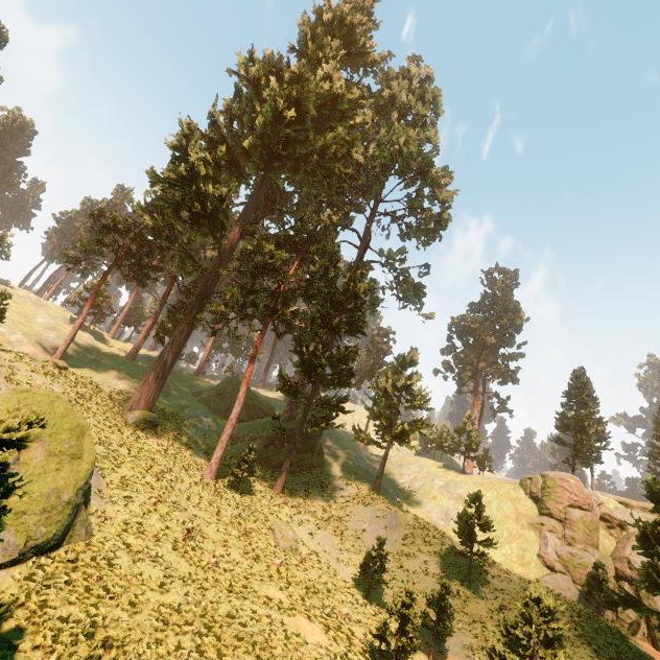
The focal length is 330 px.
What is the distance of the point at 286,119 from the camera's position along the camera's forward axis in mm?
31225

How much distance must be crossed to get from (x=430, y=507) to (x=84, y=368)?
40644 millimetres

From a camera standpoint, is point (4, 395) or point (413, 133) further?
point (413, 133)

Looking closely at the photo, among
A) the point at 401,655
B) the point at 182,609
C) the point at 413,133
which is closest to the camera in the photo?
the point at 182,609

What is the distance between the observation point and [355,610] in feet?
58.9

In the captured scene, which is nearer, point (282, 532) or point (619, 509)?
point (282, 532)

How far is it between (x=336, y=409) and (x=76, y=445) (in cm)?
1979

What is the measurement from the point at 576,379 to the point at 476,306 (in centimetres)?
2795

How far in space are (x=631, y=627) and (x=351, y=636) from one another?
26.7 meters

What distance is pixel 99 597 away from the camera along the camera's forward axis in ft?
36.3

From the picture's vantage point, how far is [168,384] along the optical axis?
42054 millimetres

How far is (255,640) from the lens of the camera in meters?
12.2

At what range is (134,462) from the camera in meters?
20.6

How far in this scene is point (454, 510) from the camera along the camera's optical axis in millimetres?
38137

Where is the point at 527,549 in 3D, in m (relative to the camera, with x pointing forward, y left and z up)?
(32.47, -19.16, -21.28)

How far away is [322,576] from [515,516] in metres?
26.7

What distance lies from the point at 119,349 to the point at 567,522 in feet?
196

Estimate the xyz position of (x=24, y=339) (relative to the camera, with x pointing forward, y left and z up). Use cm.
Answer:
(3135, 2873, -94)

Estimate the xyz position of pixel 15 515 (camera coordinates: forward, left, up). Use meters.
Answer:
(10.79, 10.18, -5.99)

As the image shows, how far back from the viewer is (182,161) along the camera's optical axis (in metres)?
27.7

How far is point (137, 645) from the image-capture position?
33.3 ft

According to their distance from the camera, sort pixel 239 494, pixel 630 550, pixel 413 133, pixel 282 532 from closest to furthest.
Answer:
pixel 282 532, pixel 239 494, pixel 630 550, pixel 413 133

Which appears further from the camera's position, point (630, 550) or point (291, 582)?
point (630, 550)
